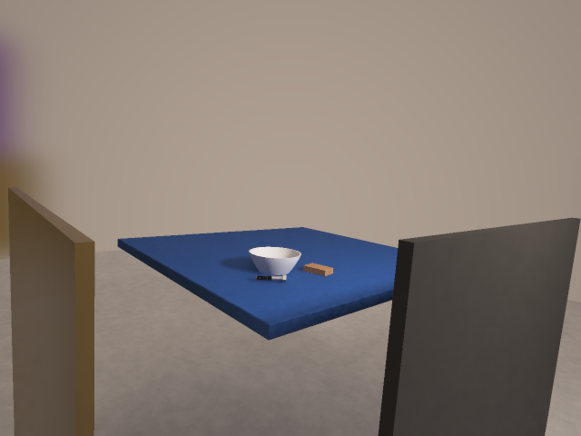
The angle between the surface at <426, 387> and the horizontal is 90°.
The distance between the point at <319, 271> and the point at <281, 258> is 12.1 centimetres.
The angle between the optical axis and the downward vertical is 83°.
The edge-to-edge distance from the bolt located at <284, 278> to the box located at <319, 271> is 11.4 centimetres.
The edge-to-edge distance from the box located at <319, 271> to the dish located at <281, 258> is 2.5 centimetres.
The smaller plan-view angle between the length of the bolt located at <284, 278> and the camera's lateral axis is 6°.
